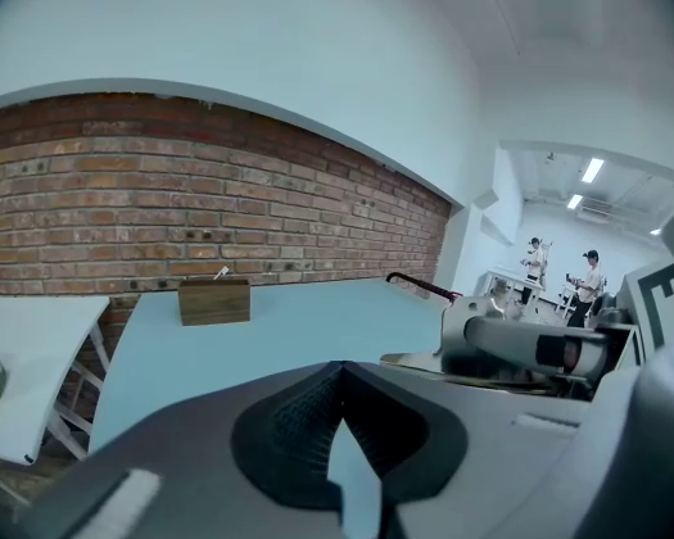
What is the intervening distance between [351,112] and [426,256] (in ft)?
4.135

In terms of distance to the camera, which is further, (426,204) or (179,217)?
(426,204)

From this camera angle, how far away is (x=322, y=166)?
2.551 feet

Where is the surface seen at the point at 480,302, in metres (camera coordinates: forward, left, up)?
(0.136, -0.118, -0.027)

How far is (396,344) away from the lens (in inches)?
21.70

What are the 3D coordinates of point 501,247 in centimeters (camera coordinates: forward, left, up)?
(346.5, -360.1, 47.9)

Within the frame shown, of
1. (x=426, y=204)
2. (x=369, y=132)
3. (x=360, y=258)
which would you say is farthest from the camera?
(x=426, y=204)

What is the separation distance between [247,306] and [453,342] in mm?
509

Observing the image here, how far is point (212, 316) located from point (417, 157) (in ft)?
3.812

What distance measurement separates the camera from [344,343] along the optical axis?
523mm

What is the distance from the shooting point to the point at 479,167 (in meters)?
1.327

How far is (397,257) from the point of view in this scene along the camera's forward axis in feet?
4.212

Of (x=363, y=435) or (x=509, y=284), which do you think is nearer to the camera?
(x=363, y=435)

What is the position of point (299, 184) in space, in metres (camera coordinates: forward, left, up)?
(0.745, 0.153, 0.350)

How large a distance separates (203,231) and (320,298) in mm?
503

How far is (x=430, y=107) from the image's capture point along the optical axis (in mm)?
862

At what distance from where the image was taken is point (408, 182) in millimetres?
1138

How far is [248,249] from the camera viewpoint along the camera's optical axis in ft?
2.312

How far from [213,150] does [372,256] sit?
0.931 meters

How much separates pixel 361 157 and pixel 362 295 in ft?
2.232

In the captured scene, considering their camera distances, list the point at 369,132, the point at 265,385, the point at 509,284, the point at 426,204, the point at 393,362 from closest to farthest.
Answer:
the point at 265,385 → the point at 393,362 → the point at 369,132 → the point at 426,204 → the point at 509,284

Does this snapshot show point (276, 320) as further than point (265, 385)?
Yes

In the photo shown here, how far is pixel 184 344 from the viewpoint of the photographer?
0.372m
